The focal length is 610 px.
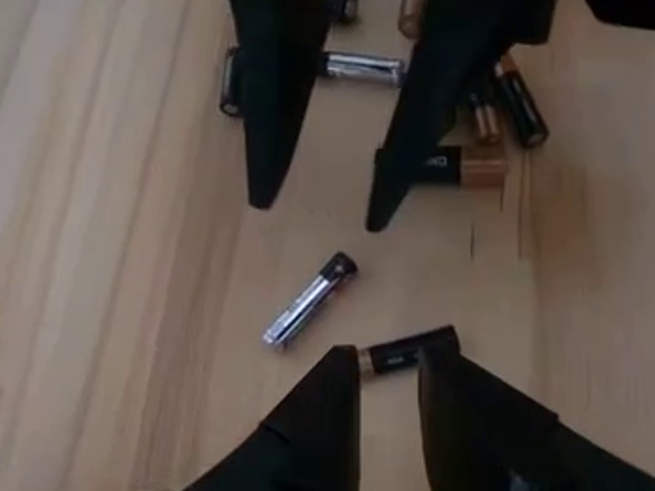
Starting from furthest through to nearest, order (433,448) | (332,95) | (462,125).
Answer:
(332,95) > (462,125) > (433,448)

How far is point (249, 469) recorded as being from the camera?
63 millimetres

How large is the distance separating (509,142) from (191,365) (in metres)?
0.148

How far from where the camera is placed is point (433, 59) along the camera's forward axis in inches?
6.21

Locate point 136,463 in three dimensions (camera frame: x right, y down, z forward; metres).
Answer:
(-0.070, 0.080, 0.218)

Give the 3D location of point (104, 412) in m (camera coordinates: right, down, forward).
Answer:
(-0.085, 0.064, 0.229)

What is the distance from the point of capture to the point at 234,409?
0.717ft

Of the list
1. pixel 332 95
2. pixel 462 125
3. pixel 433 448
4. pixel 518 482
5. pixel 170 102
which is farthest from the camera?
pixel 170 102

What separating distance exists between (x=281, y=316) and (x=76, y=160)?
134mm

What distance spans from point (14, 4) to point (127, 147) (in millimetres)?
137

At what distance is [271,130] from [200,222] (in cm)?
8.9

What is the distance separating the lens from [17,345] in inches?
9.87

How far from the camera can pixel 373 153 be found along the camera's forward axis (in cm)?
24.7

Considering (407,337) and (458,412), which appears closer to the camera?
(458,412)

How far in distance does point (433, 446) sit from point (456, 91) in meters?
0.102

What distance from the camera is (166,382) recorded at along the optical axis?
229 mm

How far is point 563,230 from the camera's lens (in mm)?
217

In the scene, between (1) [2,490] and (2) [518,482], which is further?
(1) [2,490]

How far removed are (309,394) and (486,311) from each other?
14.1 cm

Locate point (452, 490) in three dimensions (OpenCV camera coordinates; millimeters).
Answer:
(17, 34, 83)

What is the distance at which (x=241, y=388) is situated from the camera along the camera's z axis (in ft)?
0.724

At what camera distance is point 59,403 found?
23.5cm

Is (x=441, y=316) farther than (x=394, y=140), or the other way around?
(x=441, y=316)
